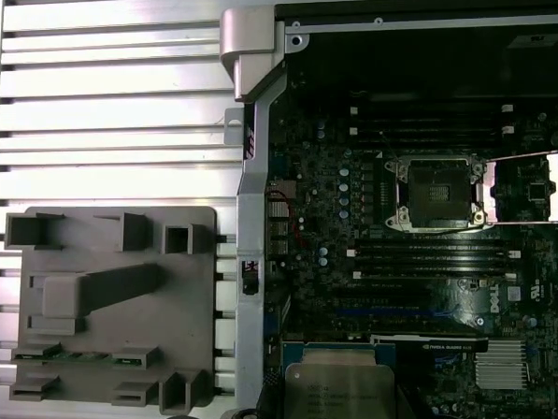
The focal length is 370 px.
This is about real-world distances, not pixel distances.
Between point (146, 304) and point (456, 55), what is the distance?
359 millimetres

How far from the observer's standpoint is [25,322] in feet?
1.27

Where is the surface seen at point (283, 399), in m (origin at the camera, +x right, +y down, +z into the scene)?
(0.002, 0.073, 0.141)

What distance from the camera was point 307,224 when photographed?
1.182 ft

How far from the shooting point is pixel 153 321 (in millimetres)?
384

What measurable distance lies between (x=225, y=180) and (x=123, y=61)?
0.591 feet

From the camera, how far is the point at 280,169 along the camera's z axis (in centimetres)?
36.0

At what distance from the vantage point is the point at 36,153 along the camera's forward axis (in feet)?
1.38

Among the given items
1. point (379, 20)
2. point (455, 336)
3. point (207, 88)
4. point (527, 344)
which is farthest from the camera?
point (207, 88)

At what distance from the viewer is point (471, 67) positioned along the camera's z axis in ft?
0.91

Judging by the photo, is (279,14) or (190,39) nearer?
(279,14)

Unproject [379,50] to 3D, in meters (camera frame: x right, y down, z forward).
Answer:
(0.067, -0.107, 0.247)

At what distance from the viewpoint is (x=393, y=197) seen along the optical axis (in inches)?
13.83

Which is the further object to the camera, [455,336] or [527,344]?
[527,344]

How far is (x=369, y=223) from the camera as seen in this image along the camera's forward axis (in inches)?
13.80

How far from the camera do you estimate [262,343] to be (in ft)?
0.70

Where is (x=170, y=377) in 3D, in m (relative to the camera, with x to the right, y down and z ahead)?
(-0.106, 0.164, 0.358)

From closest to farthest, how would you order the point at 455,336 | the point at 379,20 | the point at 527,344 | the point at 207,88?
the point at 379,20, the point at 455,336, the point at 527,344, the point at 207,88

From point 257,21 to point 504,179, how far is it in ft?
0.87

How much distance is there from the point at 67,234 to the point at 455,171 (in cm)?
40.5

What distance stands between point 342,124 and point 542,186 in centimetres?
19.4

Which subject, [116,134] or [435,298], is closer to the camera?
[435,298]

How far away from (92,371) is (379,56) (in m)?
0.40
